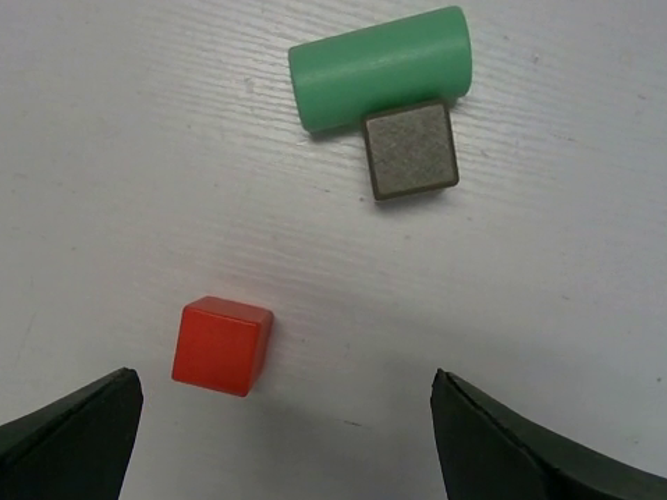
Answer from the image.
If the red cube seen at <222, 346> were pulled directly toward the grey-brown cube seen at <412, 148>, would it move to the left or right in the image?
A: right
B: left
A: right

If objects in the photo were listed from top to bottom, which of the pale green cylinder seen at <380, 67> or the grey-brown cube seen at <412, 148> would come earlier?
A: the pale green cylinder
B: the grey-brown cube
A: the pale green cylinder

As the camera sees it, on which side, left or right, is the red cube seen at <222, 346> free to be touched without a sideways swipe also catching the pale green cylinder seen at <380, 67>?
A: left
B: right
A: left

